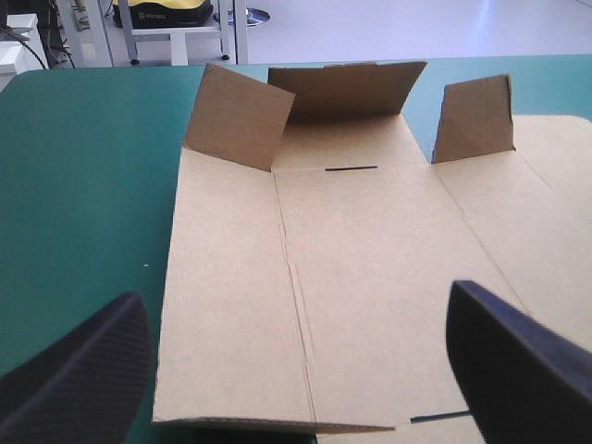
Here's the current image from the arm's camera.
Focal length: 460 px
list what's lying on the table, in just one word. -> cardboard
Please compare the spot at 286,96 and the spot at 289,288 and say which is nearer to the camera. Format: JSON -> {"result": "spot at 289,288"}
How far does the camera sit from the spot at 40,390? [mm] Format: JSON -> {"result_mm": 74}
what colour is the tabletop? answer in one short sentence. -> the tabletop is dark green.
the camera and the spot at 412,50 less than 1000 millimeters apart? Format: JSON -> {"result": false}
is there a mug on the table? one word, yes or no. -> no
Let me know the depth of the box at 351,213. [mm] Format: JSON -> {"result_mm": 452}
